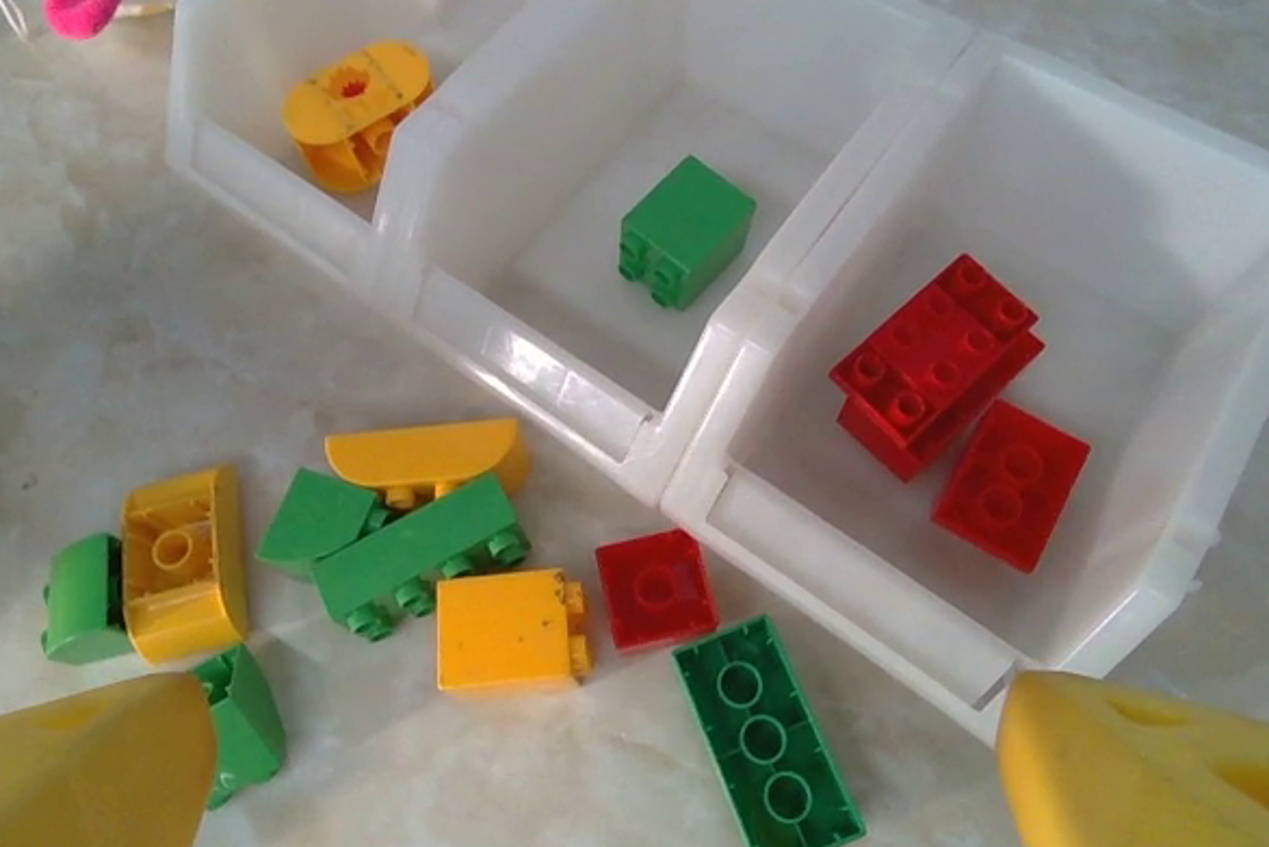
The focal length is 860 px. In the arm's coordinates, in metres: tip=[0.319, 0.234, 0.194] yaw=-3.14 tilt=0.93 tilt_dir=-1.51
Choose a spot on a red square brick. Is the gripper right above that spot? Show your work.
Red square brick: pixel (657, 588)
Spot straight below the gripper: (654, 792)
Error right in the image ≈ 0.003 m
Error up in the image ≈ 0.057 m
Image right, in the arm's axes = (cos(yaw), sin(yaw)) = (cos(-3.14), sin(-3.14)) = (-1.000, -0.002)
Image up, in the arm's axes = (-sin(yaw), cos(yaw)) = (0.002, -1.000)
Move = error right * image right + error up * image up = 0.003 * (-1.000, -0.002) + 0.057 * (0.002, -1.000) = (-0.003, -0.057) m
Target = tip + move = (0.319, 0.234) + (-0.003, -0.057) = (0.316, 0.177) m
Distance to move = sqrt((-0.003)^2 + (-0.057)^2) = 0.057 m
Lined up (within 0.02 m)? 0.057 >= 0.02, so no
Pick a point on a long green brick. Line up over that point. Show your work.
Long green brick: pixel (774, 744)
Spot straight below the gripper: (654, 792)
Error right in the image ≈ 0.035 m
Error up in the image ≈ 0.012 m
Image right, in the arm's axes = (cos(yaw), sin(yaw)) = (cos(-3.14), sin(-3.14)) = (-1.000, -0.002)
Image up, in the arm's axes = (-sin(yaw), cos(yaw)) = (0.002, -1.000)
Move = error right * image right + error up * image up = 0.035 * (-1.000, -0.002) + 0.012 * (0.002, -1.000) = (-0.035, -0.012) m
Target = tip + move = (0.319, 0.234) + (-0.035, -0.012) = (0.284, 0.222) m
Distance to move = sqrt((-0.035)^2 + (-0.012)^2) = 0.037 m
Lined up to begin with (within 0.02 m)? 0.037 >= 0.02, so no
